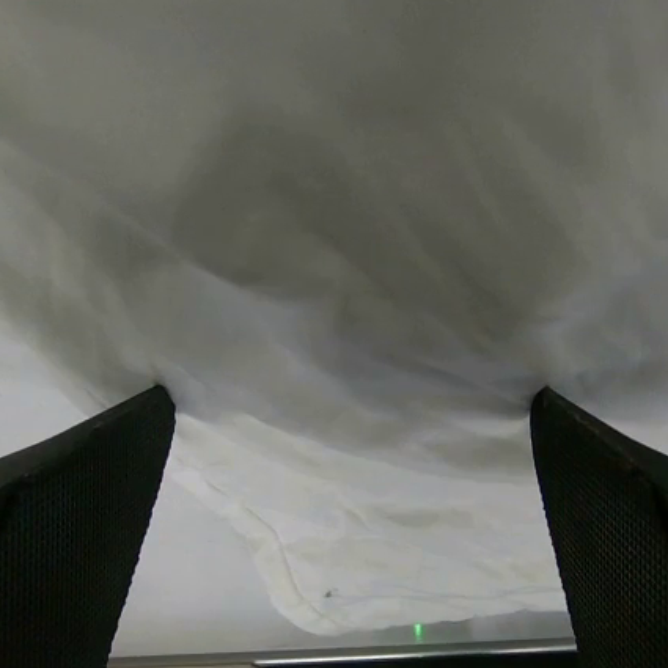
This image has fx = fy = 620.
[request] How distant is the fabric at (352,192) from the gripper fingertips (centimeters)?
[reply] About 6.3 centimeters straight-line.
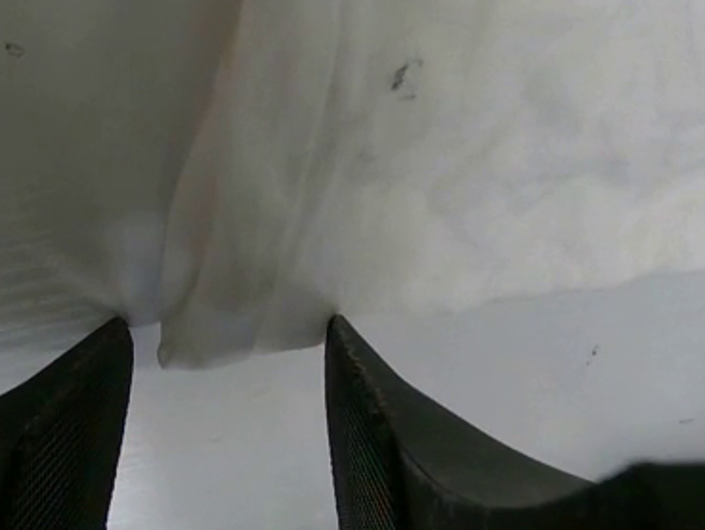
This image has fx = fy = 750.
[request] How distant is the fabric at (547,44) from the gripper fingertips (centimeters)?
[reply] About 7.8 centimeters straight-line.
